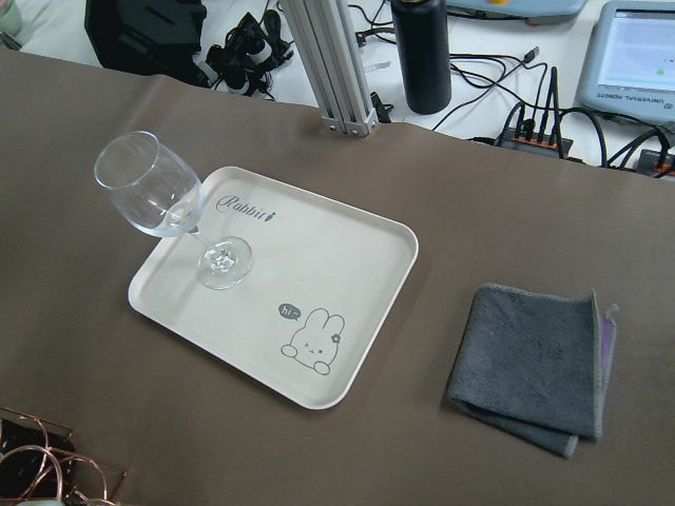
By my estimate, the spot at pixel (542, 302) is 46.7cm from the camera.
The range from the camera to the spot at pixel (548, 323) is 45.5cm.
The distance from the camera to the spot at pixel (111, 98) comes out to 80.4cm.
